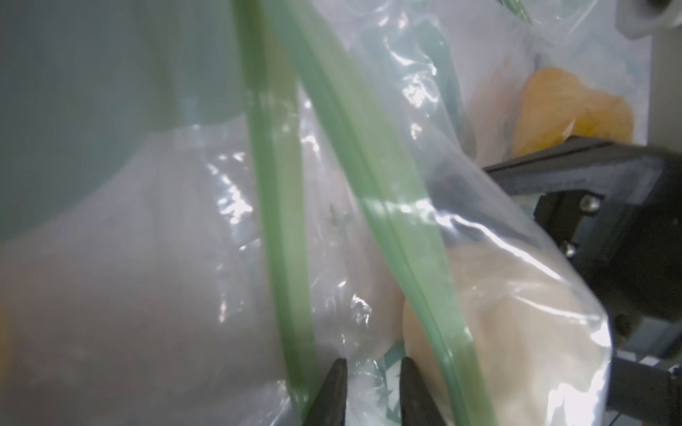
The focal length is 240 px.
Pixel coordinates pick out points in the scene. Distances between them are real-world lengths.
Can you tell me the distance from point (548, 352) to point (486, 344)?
0.065ft

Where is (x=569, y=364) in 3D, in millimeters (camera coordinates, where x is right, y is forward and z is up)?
(70, 77, -43)

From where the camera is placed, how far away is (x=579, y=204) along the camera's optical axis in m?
0.102

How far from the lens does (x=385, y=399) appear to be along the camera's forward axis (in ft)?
0.356

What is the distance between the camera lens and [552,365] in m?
0.075

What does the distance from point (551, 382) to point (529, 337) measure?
13mm

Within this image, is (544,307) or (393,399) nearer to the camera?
(544,307)

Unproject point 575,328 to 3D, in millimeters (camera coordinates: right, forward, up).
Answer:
(76, 82, -34)

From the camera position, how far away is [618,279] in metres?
0.100

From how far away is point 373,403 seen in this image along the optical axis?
10.6 cm

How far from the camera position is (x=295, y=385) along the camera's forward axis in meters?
0.101

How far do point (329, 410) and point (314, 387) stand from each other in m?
0.041

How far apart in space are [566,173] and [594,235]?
2.7 cm

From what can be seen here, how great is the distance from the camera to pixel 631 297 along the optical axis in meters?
0.094

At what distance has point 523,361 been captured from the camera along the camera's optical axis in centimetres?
7.3

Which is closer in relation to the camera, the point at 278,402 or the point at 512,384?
the point at 512,384

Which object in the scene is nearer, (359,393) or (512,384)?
(512,384)

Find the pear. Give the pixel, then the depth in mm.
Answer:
(517,313), 80 mm
